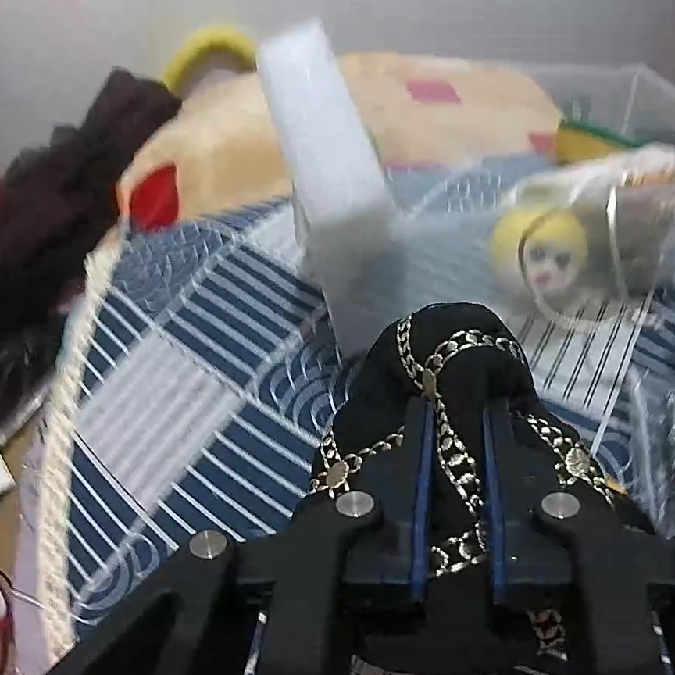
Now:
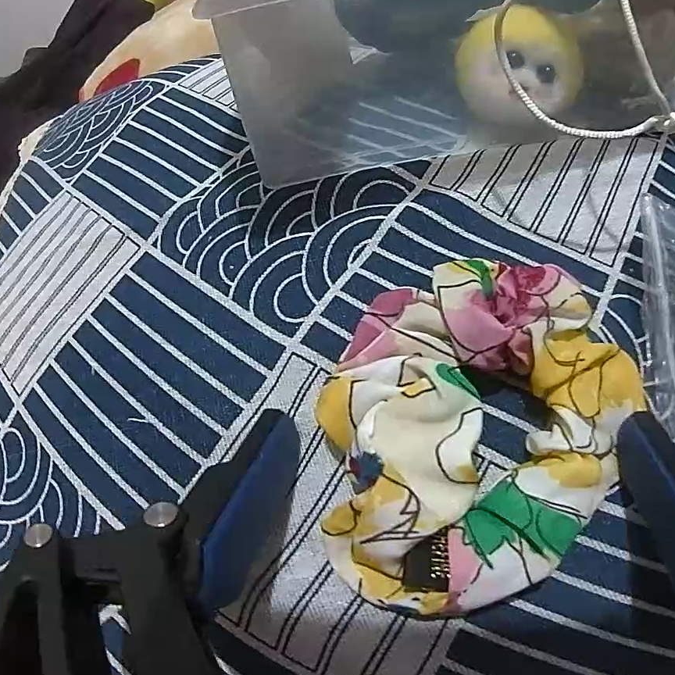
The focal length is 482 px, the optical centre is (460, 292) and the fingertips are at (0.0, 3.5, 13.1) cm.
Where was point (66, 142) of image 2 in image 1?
[143, 279]
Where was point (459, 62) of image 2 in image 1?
[492, 247]
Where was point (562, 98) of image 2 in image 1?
[573, 276]
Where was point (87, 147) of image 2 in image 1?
[168, 290]
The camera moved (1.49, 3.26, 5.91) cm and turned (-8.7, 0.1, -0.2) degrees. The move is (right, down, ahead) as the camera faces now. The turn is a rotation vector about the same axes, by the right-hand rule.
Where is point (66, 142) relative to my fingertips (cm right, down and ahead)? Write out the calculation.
Same point in image 1: (143, 279)
Lens distortion: too large to triangulate
Estimated depth ≈ 17.4 cm
Right of the camera ≈ -20.0 cm
Down from the camera ≈ -7.6 cm
Offset = (right, down, depth) - fingertips = (-20.0, -7.6, 17.4) - (0.0, 3.5, 13.1) = (-20.0, -11.1, 4.3) cm
Between the fingers? no
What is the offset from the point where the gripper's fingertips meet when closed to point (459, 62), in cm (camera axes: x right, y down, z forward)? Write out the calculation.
Same point in image 1: (492, 247)
Lens distortion: too large to triangulate
Estimated depth ≈ 14.0 cm
Right of the camera ≈ 0.0 cm
Down from the camera ≈ -7.2 cm
Offset = (right, down, depth) - fingertips = (0.0, -7.2, 14.0) - (0.0, 3.5, 13.1) = (0.0, -10.7, 0.9) cm
Between the fingers? no
